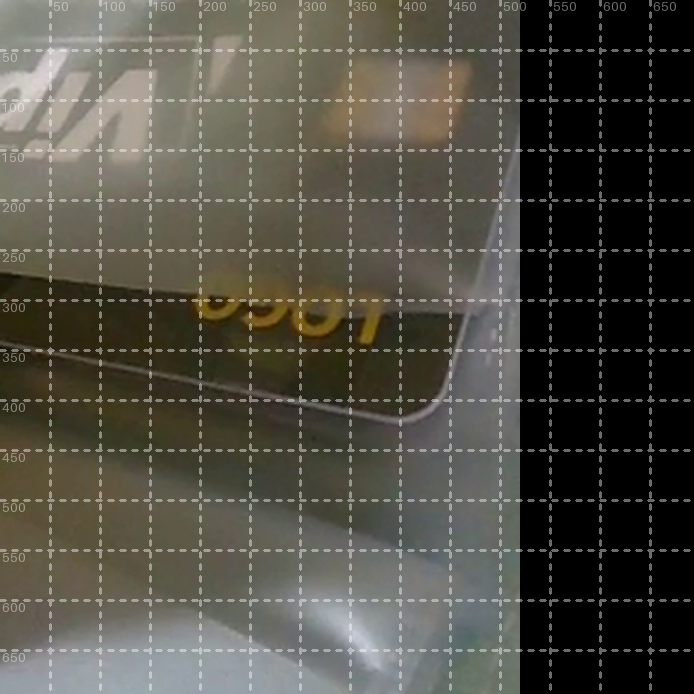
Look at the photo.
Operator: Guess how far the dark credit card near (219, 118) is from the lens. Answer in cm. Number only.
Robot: 8.9
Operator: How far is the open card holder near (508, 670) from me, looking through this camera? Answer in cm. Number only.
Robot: 6.5
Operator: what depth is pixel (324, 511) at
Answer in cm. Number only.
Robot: 7.0
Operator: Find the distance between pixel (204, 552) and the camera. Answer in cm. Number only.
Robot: 7.2
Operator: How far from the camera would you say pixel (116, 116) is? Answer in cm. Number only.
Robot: 9.4
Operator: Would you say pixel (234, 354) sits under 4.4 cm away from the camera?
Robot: No.
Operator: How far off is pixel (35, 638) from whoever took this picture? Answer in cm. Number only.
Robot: 7.2
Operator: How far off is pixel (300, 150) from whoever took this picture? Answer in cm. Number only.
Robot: 8.4
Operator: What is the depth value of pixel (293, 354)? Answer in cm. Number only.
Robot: 7.4
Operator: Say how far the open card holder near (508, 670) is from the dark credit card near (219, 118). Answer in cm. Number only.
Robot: 5.3
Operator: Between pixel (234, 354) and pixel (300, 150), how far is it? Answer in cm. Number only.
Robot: 2.0
